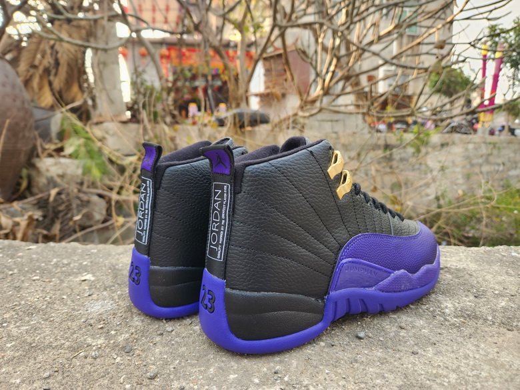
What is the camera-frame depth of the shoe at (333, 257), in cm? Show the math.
Edges: (207, 247), (439, 248)
Physical size across the view ~ 24.9 cm
Size in pixels = sqrt((439 - 207)**2 + (248 - 247)**2) = 232 px
Focal length ~ 350 px
Distance = focal length * physical size / size in pixels = 350 * 24.9 / 232 = 37.6 cm
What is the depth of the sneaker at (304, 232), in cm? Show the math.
Edges: (205, 252), (439, 251)
Physical size across the view ~ 25.0 cm
Size in pixels = sqrt((439 - 205)**2 + (252 - 251)**2) = 234 px
Distance = focal length * physical size / size in pixels = 350 * 25.0 / 234 = 37.4 cm
